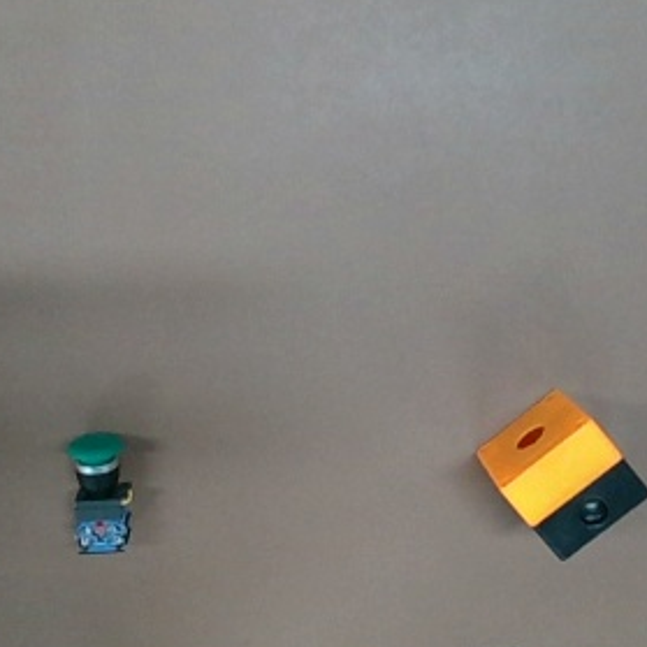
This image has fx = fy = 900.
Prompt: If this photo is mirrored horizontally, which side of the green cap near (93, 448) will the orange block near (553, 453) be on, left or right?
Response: left

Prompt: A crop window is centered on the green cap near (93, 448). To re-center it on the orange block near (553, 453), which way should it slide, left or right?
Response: right

